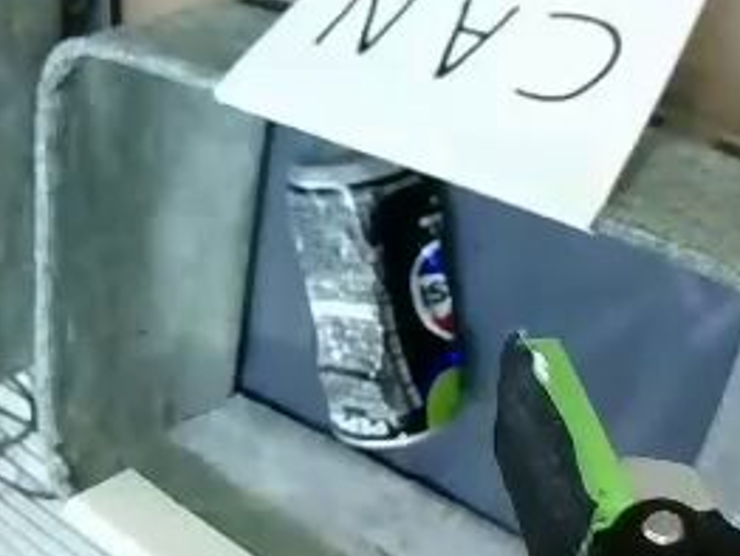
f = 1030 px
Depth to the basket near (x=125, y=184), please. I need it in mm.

approx. 416 mm

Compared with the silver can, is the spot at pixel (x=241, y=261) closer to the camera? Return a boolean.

false

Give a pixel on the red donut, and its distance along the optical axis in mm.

I can't find the red donut in this picture.

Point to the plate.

I can't spot any plate.

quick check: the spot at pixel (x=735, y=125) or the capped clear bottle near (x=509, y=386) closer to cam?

I can't answer that: there isn't a capped clear bottle in the photo.

